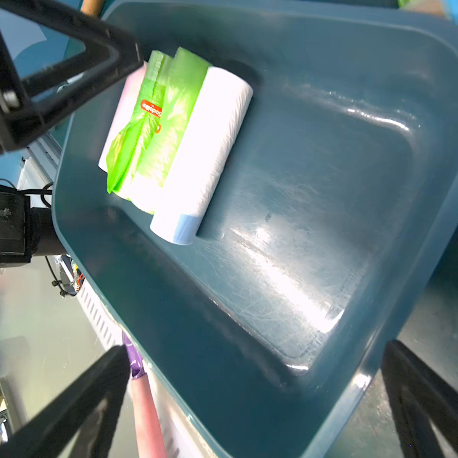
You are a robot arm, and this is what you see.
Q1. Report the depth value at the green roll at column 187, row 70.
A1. 0.236 m

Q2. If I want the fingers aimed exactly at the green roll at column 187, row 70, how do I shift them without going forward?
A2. 0.058 m left; 0.096 m up

